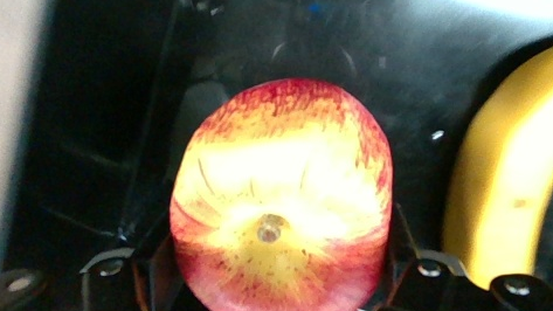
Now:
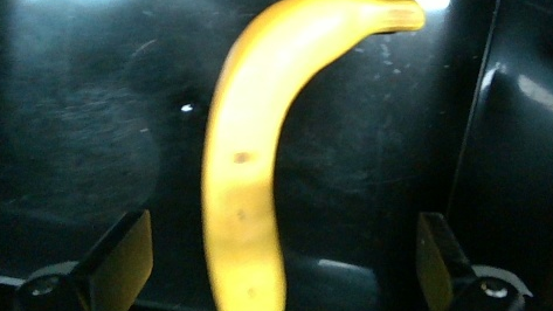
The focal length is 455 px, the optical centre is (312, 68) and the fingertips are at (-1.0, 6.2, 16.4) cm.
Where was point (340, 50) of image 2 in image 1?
out of view
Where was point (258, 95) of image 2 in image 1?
[545, 145]
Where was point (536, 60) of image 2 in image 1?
out of view
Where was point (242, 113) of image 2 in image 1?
[527, 162]
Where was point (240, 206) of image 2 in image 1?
[508, 246]
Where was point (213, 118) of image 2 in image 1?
[495, 162]
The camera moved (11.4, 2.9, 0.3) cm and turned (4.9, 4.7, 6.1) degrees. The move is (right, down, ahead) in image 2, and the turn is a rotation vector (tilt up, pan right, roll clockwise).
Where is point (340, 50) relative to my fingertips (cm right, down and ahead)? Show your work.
Match in image 1: out of view, so can't triangulate
Depth by eye ≈ 21.2 cm
Right of the camera = (x - centre x) · depth / focal length = (340 - 312) · 21.2 / 455 = 1.3 cm
Down from the camera = (y - centre y) · depth / focal length = (50 - 68) · 21.2 / 455 = -0.8 cm
Offset = (right, down, depth) - fingertips = (1.3, -0.8, 21.2) - (-1.0, 6.2, 16.4) = (2.3, -7.0, 4.8) cm
Would the fingertips close on that exact spot? no
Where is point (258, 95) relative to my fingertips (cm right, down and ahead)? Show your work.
Match in image 1: (545, 145)
Lens distortion: small
Without the rotation = (545, 145) rotated by (-4.9, -4.7, -6.1) degrees = (512, 159)
Disparity in x = 512 - 258 = 254 px
Pixels from centre = 512 - 312 = 200 px
Depth = (focal length · move right - pixels from centre · move ahead) / disparity = (455 · 11.4 - 200 · 0.3) / 254 = (5187 - 60) / 254 = 5127 / 254 = 20.2 cm
Right of the camera = (x - centre x) · depth / focal length = (258 - 312) · 20.2 / 455 = -2.4 cm
Down from the camera = (y - centre y) · depth / focal length = (95 - 68) · 20.2 / 455 = 1.2 cm
Offset = (right, down, depth) - fingertips = (-2.4, 1.2, 20.2) - (-1.0, 6.2, 16.4) = (-1.4, -5.0, 3.8) cm
Would the fingertips close on that exact spot? no
